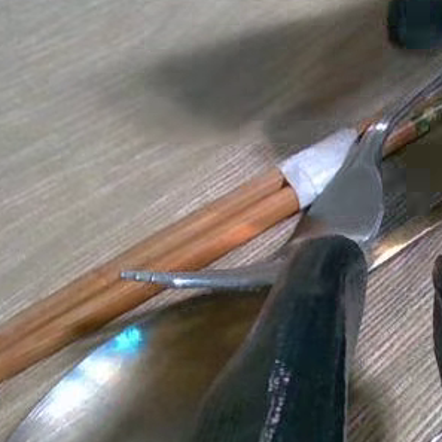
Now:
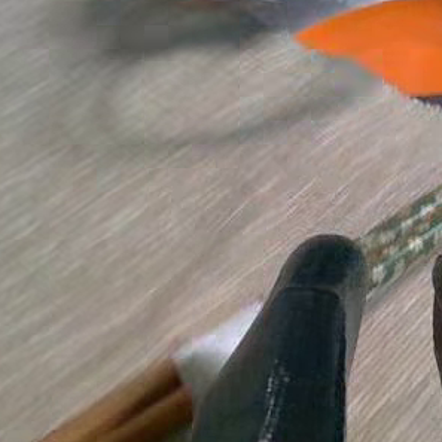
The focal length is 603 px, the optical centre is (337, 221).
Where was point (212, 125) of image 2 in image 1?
[277, 11]
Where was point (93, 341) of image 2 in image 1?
[186, 156]
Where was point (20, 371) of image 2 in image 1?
[125, 176]
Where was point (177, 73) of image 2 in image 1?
out of view
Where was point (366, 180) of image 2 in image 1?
hidden
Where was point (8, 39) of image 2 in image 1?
out of view
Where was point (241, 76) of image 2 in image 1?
out of view
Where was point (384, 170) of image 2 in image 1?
out of view
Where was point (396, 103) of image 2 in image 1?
out of view
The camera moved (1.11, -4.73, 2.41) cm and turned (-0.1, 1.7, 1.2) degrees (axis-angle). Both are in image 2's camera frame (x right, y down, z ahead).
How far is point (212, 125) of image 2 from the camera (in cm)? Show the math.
Same point in image 1: (277, 11)
Lens distortion: small
Without the rotation = (277, 11) rotated by (0.1, -1.7, -1.2) degrees = (254, 11)
Parallax in y = 11 - 125 = -114 px
Pixels from centre = 11 - 221 = -210 px
Depth = (focal length * move down - pixels from centre * move ahead) / parallax = (603 * (-4.73) - (-210) * 2.41) / (-114) = (-2852.19 - (-506.1)) / (-114) = -2346.09 / (-114) = 20.6 cm
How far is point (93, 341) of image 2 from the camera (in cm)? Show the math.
Same point in image 1: (186, 156)
Lens distortion: small
Without the rotation = (186, 156) rotated by (0.1, -1.7, -1.2) degrees = (165, 158)
Parallax in y = 158 - 341 = -183 px
Pixels from centre = 158 - 221 = -63 px
Depth = (focal length * move down - pixels from centre * move ahead) / parallax = (603 * (-4.73) - (-63) * 2.41) / (-183) = (-2852.19 - (-151.83)) / (-183) = -2700.36 / (-183) = 14.8 cm
